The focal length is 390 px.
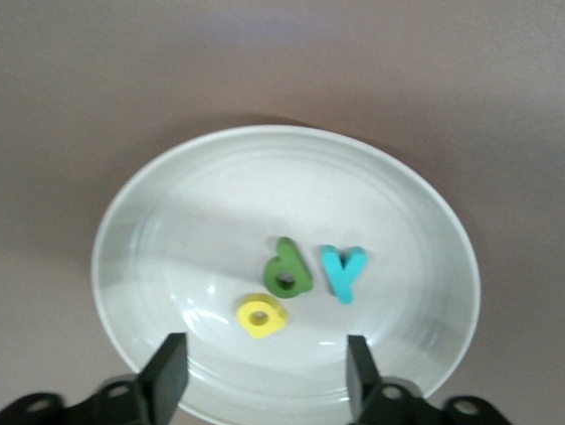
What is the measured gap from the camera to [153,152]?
0.654 ft

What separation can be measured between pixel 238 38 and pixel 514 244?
0.17m

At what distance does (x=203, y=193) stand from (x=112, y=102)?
6.2 centimetres

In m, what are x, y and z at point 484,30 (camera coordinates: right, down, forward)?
(0.086, -0.077, 0.161)

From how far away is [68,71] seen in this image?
185 mm

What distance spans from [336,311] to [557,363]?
0.468ft

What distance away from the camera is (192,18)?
17.0 centimetres

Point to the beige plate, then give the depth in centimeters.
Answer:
[133, 230], 20.1 centimeters

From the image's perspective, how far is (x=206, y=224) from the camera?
0.21 metres

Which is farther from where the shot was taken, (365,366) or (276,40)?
(276,40)

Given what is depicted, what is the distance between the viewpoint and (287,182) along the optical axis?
19.1 cm

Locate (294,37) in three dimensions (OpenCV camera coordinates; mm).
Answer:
(5, -77, 170)

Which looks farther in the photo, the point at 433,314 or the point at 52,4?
the point at 433,314

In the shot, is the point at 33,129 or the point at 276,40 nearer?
the point at 276,40

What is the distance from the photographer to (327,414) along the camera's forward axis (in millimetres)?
246

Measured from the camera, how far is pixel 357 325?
229mm

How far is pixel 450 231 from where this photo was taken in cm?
17.7
